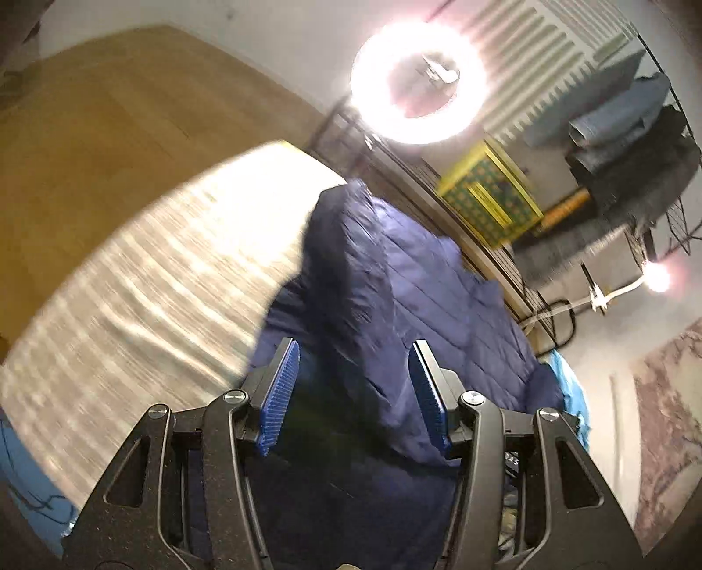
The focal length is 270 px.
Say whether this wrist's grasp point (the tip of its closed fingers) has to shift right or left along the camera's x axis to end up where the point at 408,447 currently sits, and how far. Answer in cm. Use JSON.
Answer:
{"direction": "right", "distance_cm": 5.9}

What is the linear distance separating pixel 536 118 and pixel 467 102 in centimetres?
32.4

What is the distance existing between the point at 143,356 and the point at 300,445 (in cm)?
17.2

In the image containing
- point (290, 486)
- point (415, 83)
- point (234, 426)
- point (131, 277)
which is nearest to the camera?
point (234, 426)

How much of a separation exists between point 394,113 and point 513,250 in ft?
2.52

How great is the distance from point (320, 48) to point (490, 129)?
3.259 feet

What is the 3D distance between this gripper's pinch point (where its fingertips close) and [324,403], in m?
0.14

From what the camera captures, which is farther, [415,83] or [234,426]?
[415,83]

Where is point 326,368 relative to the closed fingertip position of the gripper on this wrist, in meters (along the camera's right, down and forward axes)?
(-0.027, 0.055, 0.130)

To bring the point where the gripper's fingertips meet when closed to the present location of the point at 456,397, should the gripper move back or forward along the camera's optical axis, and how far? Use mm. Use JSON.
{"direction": "back", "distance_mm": 52}

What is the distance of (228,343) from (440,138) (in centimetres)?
56.3

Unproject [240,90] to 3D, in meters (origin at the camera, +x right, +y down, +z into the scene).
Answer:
(-0.563, -0.936, 1.017)

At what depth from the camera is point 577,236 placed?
2.248 feet

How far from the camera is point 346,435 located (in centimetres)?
23.0

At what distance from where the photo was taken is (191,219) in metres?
0.30

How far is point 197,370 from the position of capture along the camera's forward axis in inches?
8.48

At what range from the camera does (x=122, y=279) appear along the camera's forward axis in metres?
0.21

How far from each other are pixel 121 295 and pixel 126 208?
536 mm

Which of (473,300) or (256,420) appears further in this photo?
(473,300)

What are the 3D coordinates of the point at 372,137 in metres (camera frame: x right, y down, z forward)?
(0.041, -0.304, 0.526)

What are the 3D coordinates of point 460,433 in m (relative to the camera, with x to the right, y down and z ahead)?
(0.032, 0.046, 0.066)

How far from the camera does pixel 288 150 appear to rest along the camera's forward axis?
19.08 inches

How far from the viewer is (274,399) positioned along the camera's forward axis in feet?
0.27

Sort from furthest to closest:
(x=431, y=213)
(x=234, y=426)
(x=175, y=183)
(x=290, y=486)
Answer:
(x=431, y=213) → (x=175, y=183) → (x=290, y=486) → (x=234, y=426)

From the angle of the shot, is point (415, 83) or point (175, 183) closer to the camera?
point (415, 83)

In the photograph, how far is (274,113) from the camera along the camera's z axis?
1060 millimetres

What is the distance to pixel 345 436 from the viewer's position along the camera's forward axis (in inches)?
9.04
